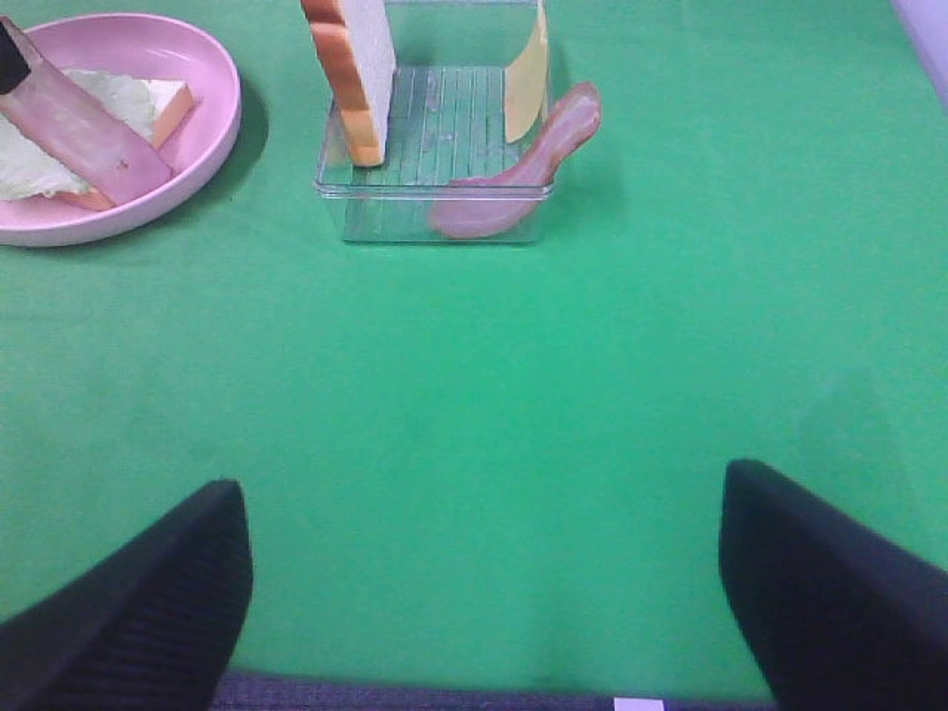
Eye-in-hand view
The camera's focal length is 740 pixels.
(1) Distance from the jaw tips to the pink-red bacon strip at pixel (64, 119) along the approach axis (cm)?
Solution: 32.7 cm.
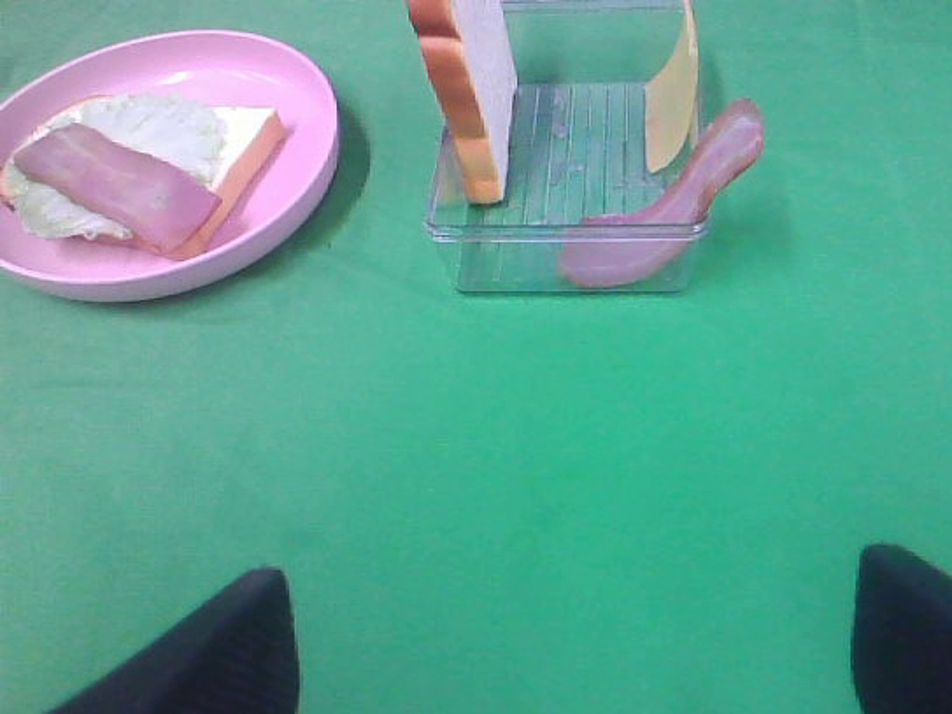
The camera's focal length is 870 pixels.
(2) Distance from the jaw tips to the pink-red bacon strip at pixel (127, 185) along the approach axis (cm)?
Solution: 35.7 cm.
